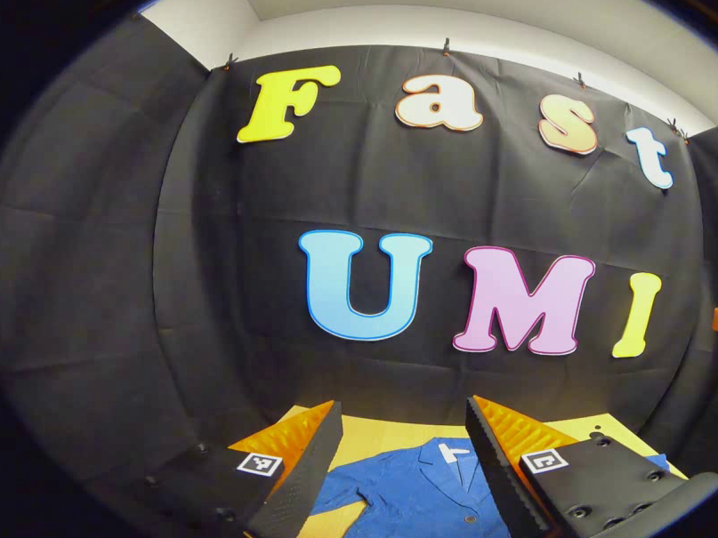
<question>For this image, determine the depth of the spot at x=313, y=325. In mm, please. A rough figure will do. Just the number.</question>
<answer>747</answer>
<question>420 mm: is the black cloth wall at pixel x=454, y=220 farther than that from the camera?</question>
<answer>Yes.</answer>
<question>How far into the scene is the spot at x=245, y=143, counting from the camera? In mm, please. A rough figure will do. Just the number.</question>
<answer>718</answer>
<question>Which is closer to where the photo was taken from, the spot at x=209, y=327 or the spot at x=613, y=128?</question>
<answer>spot at x=613, y=128</answer>
